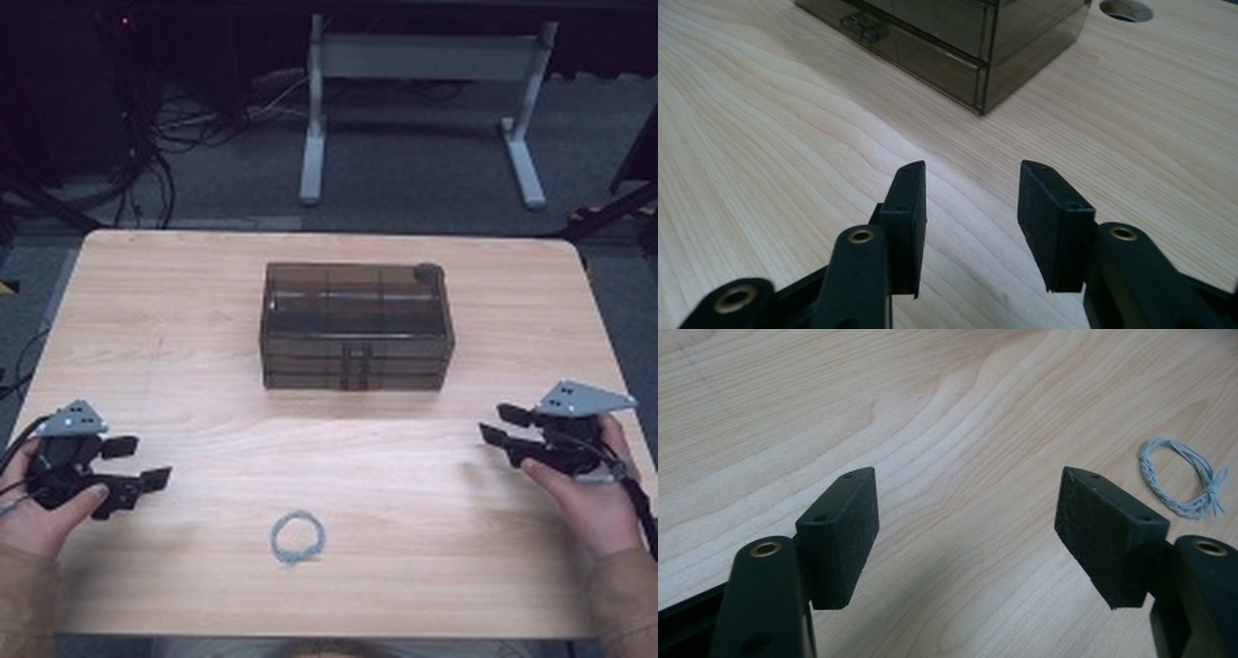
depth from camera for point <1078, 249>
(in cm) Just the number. 7.2
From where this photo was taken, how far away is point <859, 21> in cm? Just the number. 22.3
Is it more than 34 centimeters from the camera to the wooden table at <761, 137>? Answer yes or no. no
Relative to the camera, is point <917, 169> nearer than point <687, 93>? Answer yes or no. yes
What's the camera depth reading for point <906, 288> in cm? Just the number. 7.4
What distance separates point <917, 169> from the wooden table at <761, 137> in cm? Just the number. 13.7
